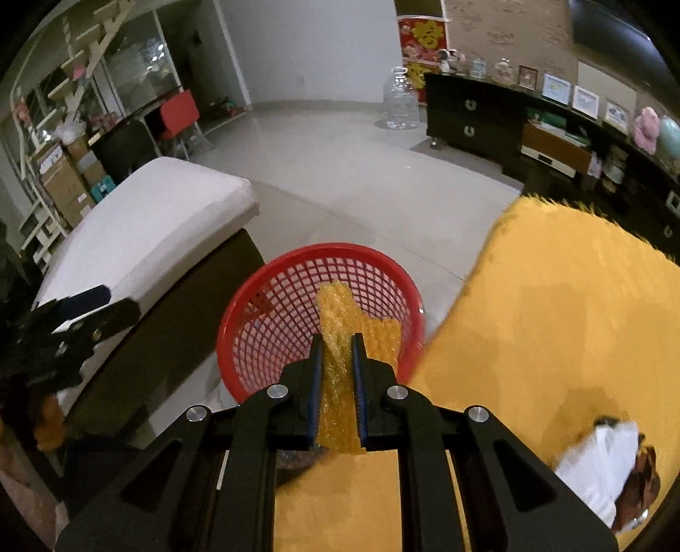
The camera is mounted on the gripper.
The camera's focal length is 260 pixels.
**How far does the point at column 459, row 123 lie from the point of view of this shot? Use a full sentence.**
The camera is separated from the point at column 459, row 123 by 1000 millimeters.

**Say how much deeper the point at column 341, row 63 sits than the point at column 391, row 141. Use a full sentence.**
The depth of the point at column 341, row 63 exceeds that of the point at column 391, row 141 by 248 millimeters.

**Is the point at column 491, row 119 at a shallower depth than the point at column 250, row 84? (Y/N)**
Y

**distance camera the point at column 296, row 213
Use a full sentence.**
Measured from the camera, the point at column 296, row 213 is 1072 millimeters away.

